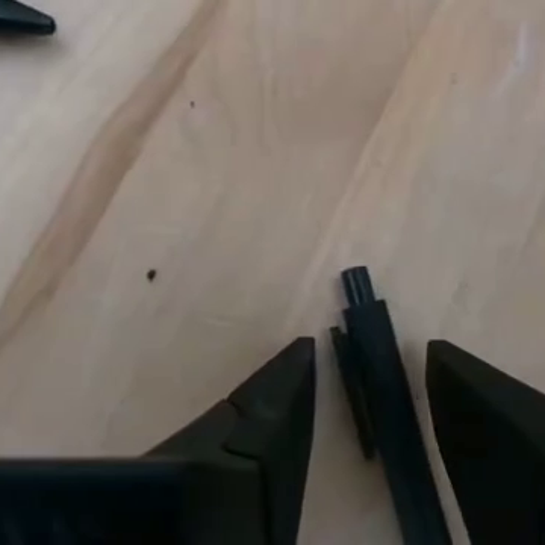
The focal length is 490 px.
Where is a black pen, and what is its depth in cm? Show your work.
Location: (376, 377)
Opposite edges: (354, 418), (411, 403)
Apparent span = sqrt((411 - 354)**2 + (418 - 403)**2) = 59 px
Real span ~ 1.2 cm
Distance from the camera = focal length * real span / apparent span = 490 * 1.2 / 59 = 10.0 cm
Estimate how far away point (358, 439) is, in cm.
10.1
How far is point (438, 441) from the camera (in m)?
0.095
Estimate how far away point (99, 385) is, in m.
0.097
